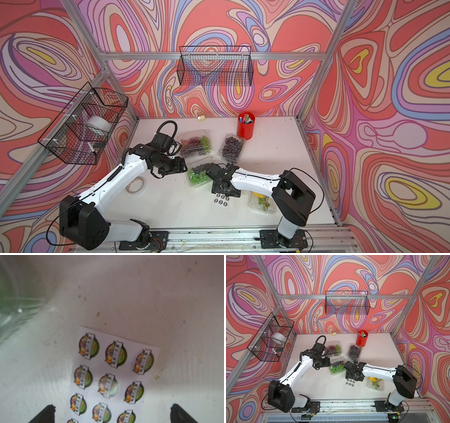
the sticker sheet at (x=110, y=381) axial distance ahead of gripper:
33 mm
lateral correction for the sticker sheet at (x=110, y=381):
4 mm left
